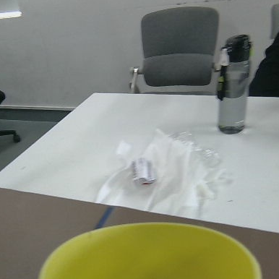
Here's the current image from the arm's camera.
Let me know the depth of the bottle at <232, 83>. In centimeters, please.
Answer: 82.5 cm
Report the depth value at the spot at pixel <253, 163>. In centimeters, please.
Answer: 76.2 cm
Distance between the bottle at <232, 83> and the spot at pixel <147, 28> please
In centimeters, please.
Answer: 123.2 cm
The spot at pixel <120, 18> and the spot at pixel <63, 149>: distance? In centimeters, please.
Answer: 163.9 cm
